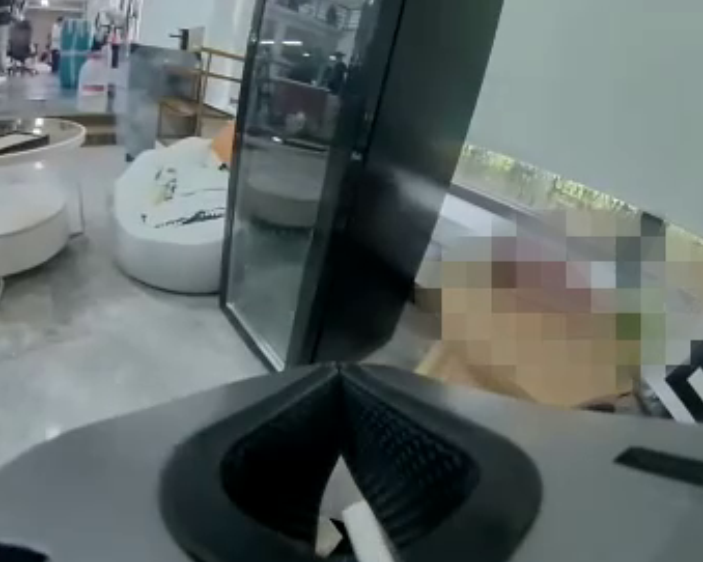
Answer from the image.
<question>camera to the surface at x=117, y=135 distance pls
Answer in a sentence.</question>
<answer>It's about 191.9 cm away.</answer>
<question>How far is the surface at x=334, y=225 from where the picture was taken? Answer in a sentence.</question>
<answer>I'd estimate 49.9 cm.</answer>
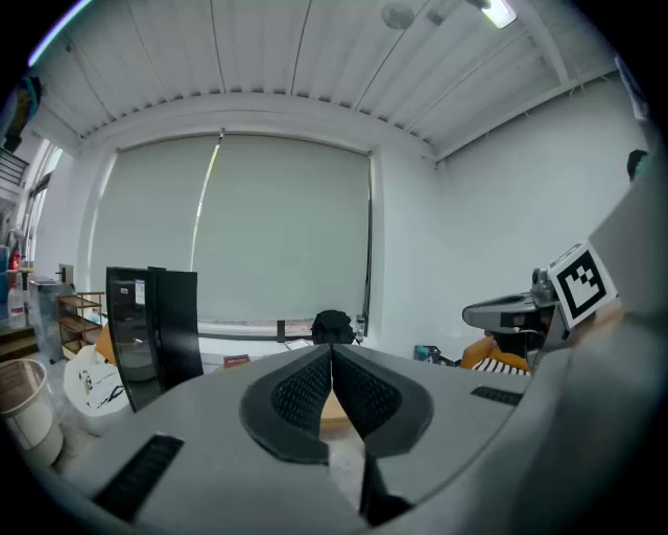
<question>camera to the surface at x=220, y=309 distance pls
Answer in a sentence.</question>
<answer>It's about 119.5 cm away.</answer>
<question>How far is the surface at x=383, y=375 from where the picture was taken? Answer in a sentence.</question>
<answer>I'd estimate 6.4 cm.</answer>
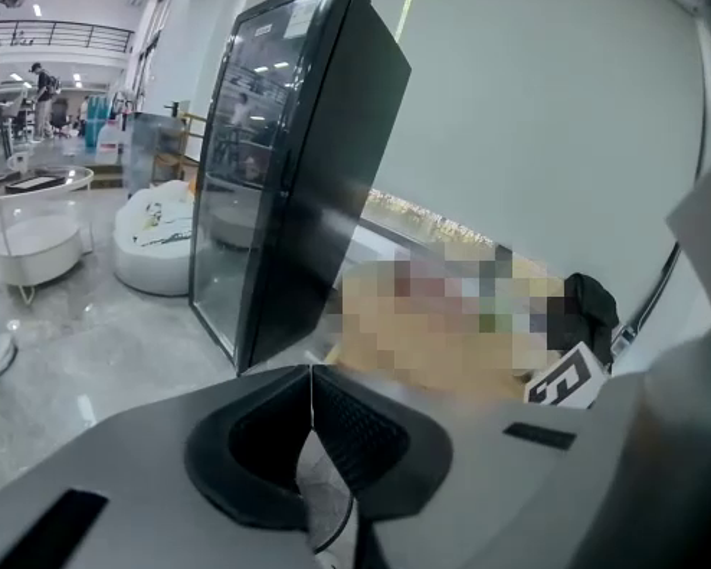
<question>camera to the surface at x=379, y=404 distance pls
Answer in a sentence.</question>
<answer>It's about 7.7 cm away.</answer>
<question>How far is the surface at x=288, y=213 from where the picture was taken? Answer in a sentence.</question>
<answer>I'd estimate 41.2 cm.</answer>
